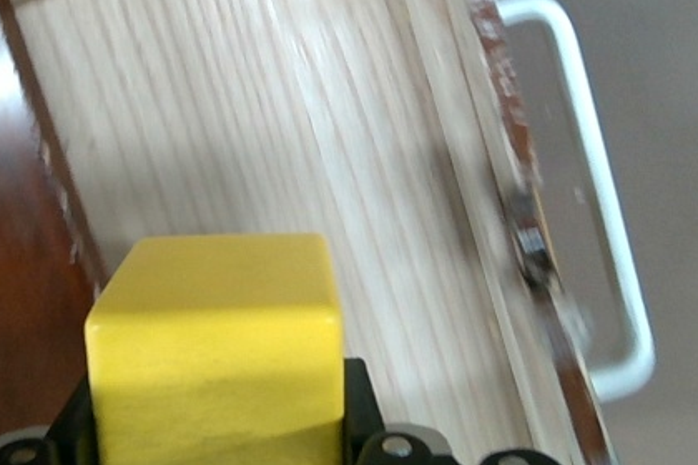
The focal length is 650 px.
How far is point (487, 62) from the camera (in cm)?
20.6
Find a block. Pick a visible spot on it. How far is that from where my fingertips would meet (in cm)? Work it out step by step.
Where the fingertips would meet: at (227, 389), depth ≈ 16.4 cm
Block: at (216, 331), depth ≈ 12.7 cm
Ahead = object depth - fingertip depth = 12.7 - 16.4 = -3.7 cm
Right of the fingertips ≈ 0.0 cm
Down from the fingertips ≈ -2.5 cm
Straight-line distance = √(ahead² + right² + down²) = √((-3.7)² + 0.0² + (-2.5)²) = 4.5 cm
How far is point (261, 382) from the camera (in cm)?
12.7
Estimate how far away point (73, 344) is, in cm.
21.3
